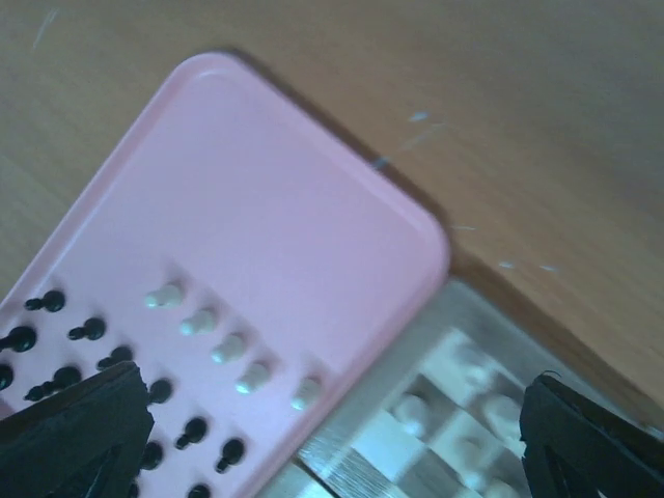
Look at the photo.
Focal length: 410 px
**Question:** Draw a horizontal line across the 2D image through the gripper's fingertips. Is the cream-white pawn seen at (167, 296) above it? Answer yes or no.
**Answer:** Yes.

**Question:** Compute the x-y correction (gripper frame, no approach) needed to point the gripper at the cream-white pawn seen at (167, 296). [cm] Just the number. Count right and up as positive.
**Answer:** (-11, -7)

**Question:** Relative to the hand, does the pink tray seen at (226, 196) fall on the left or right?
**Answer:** left

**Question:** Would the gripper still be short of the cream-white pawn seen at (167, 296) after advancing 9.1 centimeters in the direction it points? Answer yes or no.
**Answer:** Yes.

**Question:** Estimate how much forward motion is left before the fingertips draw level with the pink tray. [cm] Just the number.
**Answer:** 19

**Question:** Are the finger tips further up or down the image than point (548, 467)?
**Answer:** Up.

